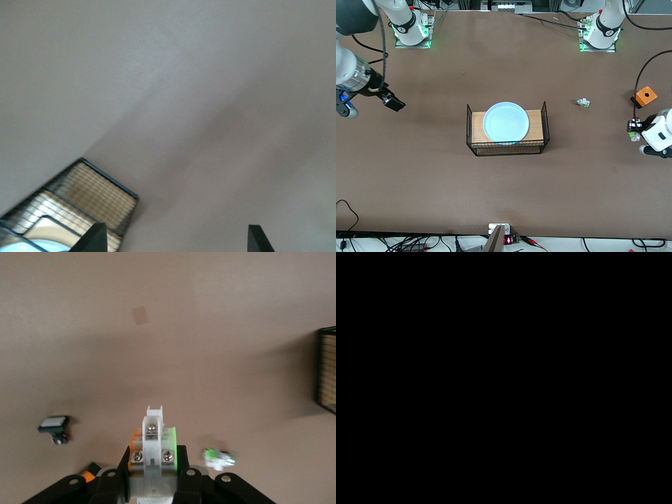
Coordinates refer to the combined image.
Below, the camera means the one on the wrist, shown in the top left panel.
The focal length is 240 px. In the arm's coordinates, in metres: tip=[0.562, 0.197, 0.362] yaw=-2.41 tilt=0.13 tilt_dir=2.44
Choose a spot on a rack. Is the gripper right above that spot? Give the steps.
Rack: at (77, 198)
Going straight down, the gripper lands at: (186, 129)
Gap right in the picture ≈ -0.202 m
Gap up in the picture ≈ -0.105 m
Picture right, in the arm's axes = (cos(yaw), sin(yaw)) = (cos(-2.41), sin(-2.41)) = (-0.744, -0.668)
Picture up, in the arm's axes = (-sin(yaw), cos(yaw)) = (0.668, -0.744)
Move = gap right × picture right + gap up × picture up = -0.202 × (-0.744, -0.668) + (-0.105) × (0.668, -0.744) = (0.080, 0.213) m
New position = tip + move = (0.562, 0.197) + (0.080, 0.213) = (0.642, 0.410) m
Distance to move = √(0.080² + 0.213²) = 0.228 m
Lined up (within 0.02 m)? 0.228 ≥ 0.02, so no
